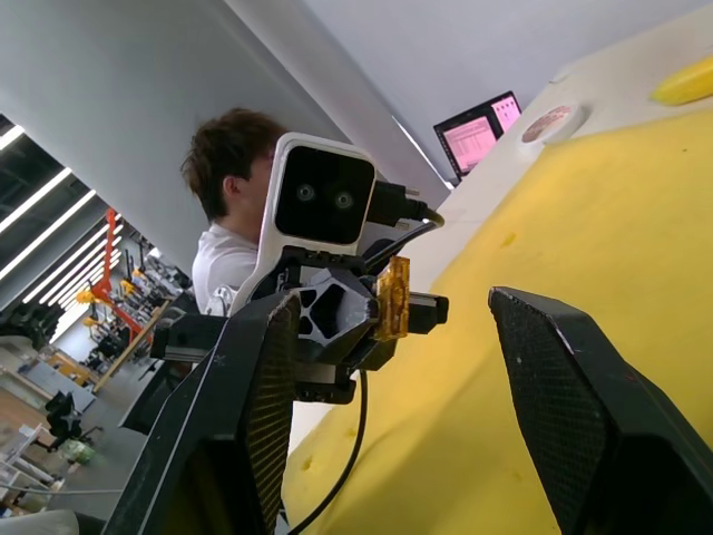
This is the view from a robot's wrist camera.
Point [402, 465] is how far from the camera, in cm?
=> 34.2 cm
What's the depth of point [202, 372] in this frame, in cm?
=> 6.8 cm
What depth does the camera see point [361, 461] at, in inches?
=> 15.0 in
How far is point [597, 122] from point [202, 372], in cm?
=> 67.0 cm
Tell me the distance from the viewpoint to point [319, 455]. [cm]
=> 43.4 cm
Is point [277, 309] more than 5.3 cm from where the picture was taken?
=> yes
